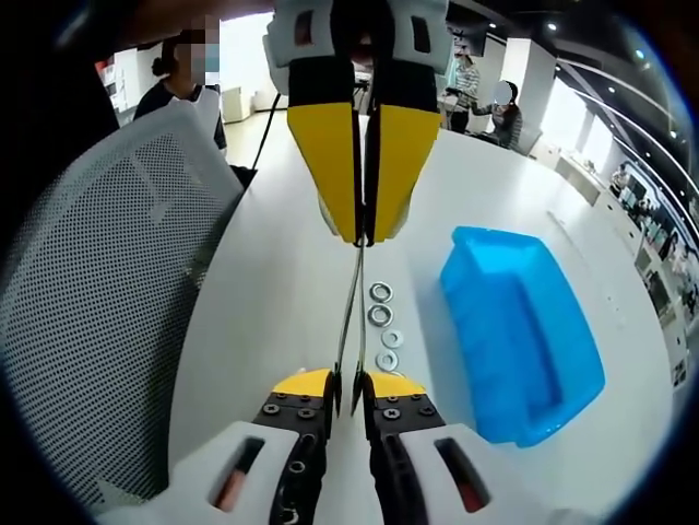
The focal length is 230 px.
What is the Euclidean distance between point (239, 121) and point (177, 310) in mm? No need to be exact. Answer in JSON.
Answer:
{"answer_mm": 4245}
What is the Euclidean distance between point (197, 281) and point (541, 205) in mm? No need to be exact. Answer in JSON.
Answer:
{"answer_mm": 618}
What is the Euclidean distance between point (346, 452) and point (406, 394) in mm? No need to be exact. Answer in JSON.
Answer:
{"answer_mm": 69}
Work out whether point (406, 394) or point (239, 121) is the more distant one. Answer in JSON.
Answer:
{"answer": "point (239, 121)"}
